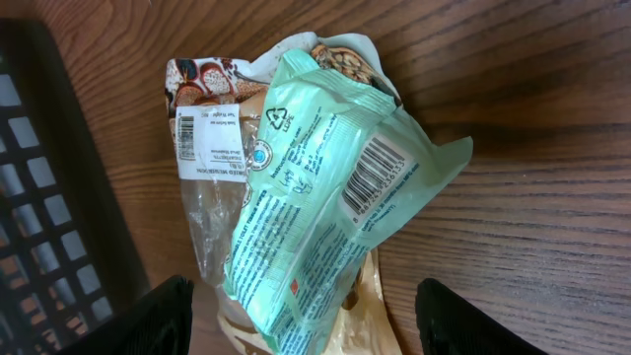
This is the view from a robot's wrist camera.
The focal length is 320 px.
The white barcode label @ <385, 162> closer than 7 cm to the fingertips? yes
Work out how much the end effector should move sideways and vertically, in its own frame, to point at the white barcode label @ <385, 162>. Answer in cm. 2.4 right / 3.2 up
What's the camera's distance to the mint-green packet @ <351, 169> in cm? 11.3
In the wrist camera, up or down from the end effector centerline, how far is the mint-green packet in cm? 2.6 up
